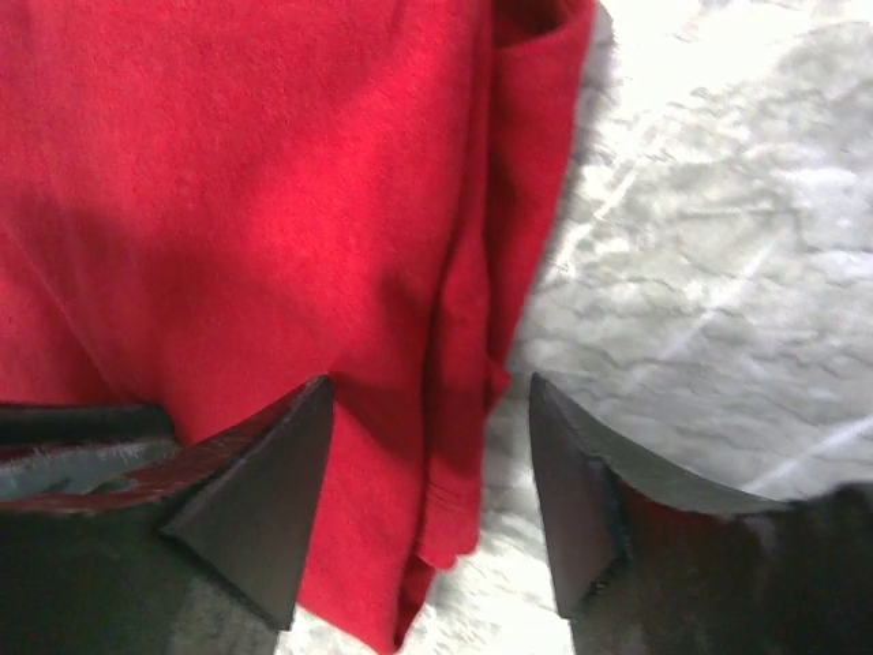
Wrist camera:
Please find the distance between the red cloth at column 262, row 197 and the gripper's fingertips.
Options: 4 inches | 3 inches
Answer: 3 inches
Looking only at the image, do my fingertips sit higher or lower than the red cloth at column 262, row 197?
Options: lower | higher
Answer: lower
